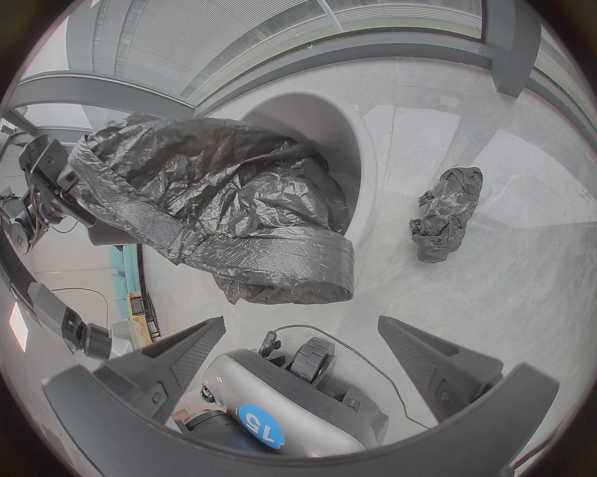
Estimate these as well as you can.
- Can you tell how far pixel (409, 188) is from the camera (centimetres)? No need to be exact. Say it as you would aloud.
- twenty-seven centimetres
- Length of the straight line joining pixel (444, 207) and pixel (423, 160) (centimetres)? No need to be exact. Say it as you would aloud.
- thirteen centimetres
- How far back from the lens is pixel (384, 286) (centimetres)? No need to be exact. Say it as you would aloud.
- thirty centimetres
- distance pixel (238, 331) and pixel (384, 286)
[centimetres] No need to be exact. Say it as you would aloud.
- fifty-seven centimetres
- Range to pixel (350, 359) (centimetres)? No need to be exact. Say it as you would aloud.
- thirty-four centimetres
- From where this photo was taken, how far away is pixel (444, 207) (centimetres)? No need to be exact. Say it as you would aloud.
- eighteen centimetres
